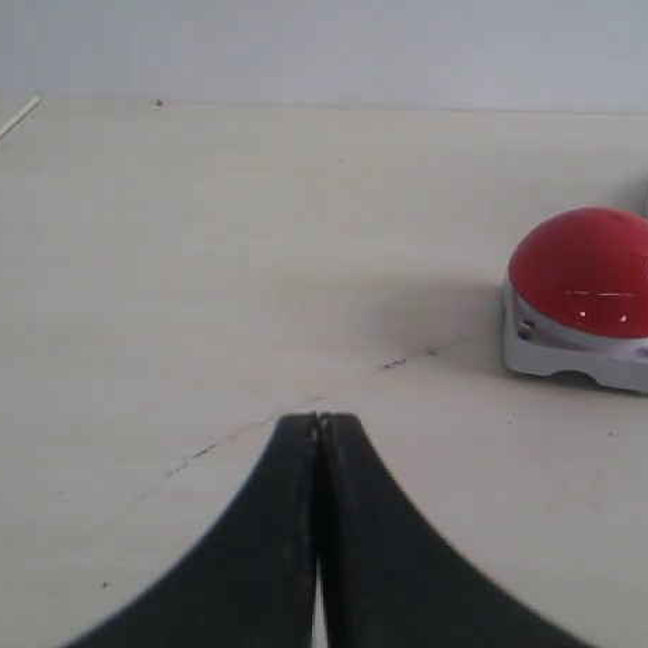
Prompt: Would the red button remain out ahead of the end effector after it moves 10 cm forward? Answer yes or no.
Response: Yes.

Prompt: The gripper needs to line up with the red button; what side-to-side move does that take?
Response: Right: 13.9 cm.

